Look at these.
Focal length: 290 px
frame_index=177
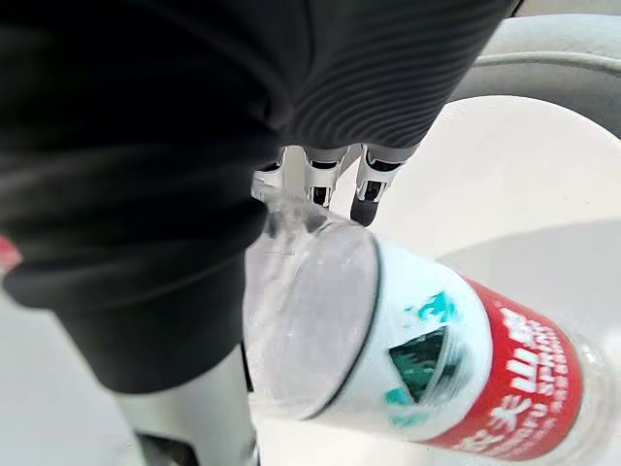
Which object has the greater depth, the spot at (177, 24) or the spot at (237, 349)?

the spot at (237, 349)

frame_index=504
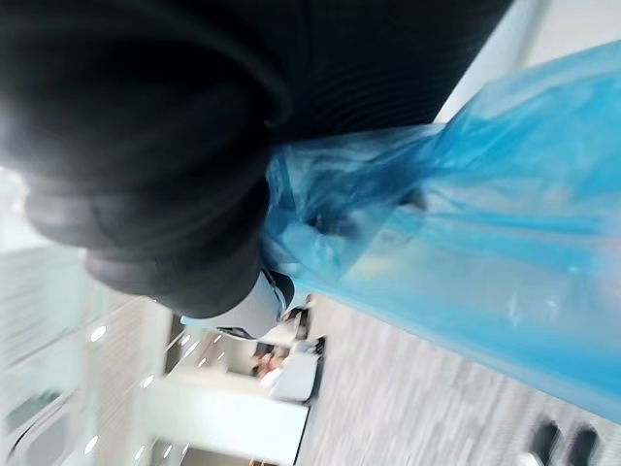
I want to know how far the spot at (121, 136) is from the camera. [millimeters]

114 millimeters

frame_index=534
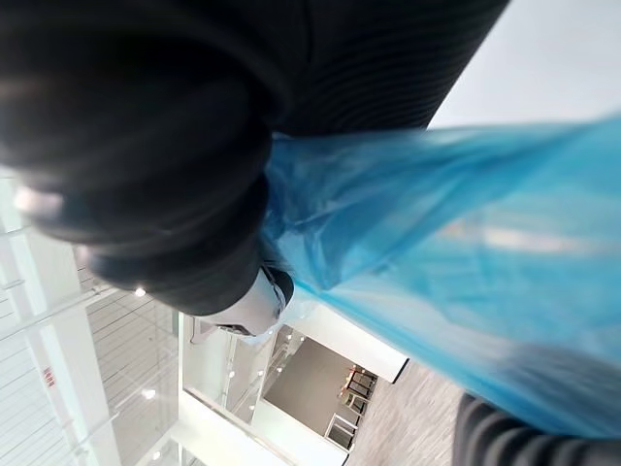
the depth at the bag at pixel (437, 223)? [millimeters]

98 millimeters

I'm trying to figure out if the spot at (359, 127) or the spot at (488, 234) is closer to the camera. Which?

the spot at (359, 127)

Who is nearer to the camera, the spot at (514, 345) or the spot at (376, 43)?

the spot at (376, 43)

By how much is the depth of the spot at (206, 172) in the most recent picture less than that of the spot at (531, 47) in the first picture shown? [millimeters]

185 millimeters

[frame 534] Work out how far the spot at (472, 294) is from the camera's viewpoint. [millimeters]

108 millimeters

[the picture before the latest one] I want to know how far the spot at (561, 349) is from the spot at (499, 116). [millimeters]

149 millimeters

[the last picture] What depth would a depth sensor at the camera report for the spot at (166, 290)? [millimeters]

80 millimeters

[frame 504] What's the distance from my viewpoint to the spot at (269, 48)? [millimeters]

131 millimeters

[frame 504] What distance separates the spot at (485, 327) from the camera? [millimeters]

155 millimeters

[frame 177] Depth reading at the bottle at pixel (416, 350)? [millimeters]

84 millimeters

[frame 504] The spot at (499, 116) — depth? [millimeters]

181 millimeters

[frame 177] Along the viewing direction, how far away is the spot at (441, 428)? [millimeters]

91 millimeters

